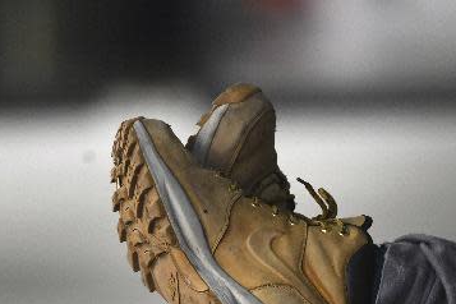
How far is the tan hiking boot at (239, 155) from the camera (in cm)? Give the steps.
Opposite edges: (189, 137), (294, 207)
Real size ≈ 12.4 cm
Apparent size = √((294 - 189)² + (207 - 137)²) = 126 px
Focal length ≈ 8250 px
Distance = focal length · real size / apparent size = 8250 · 12.4 / 126 = 811.9 cm
